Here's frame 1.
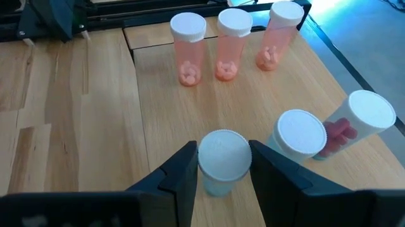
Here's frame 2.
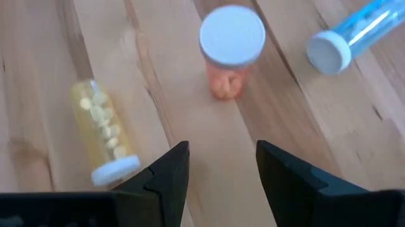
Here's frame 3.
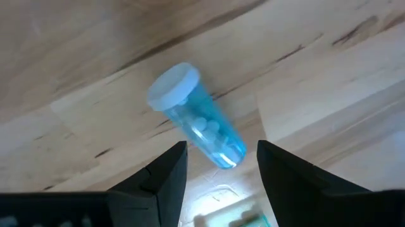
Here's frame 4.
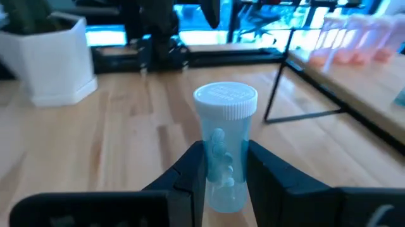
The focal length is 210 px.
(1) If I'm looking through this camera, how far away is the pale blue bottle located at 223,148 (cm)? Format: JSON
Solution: {"result_cm": 9}
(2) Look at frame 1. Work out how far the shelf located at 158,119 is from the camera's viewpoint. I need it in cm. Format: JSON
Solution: {"result_cm": 18}
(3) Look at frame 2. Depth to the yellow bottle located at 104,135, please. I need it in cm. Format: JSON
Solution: {"result_cm": 13}
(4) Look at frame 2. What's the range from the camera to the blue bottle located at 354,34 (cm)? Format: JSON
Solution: {"result_cm": 12}
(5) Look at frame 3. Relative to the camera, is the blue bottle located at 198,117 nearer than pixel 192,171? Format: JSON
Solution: {"result": true}
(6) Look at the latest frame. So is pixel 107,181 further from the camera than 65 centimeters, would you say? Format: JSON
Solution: {"result": false}
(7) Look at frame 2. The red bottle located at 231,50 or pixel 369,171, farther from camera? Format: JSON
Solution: {"result": "pixel 369,171"}
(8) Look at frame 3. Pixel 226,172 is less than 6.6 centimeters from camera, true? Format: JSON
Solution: {"result": false}
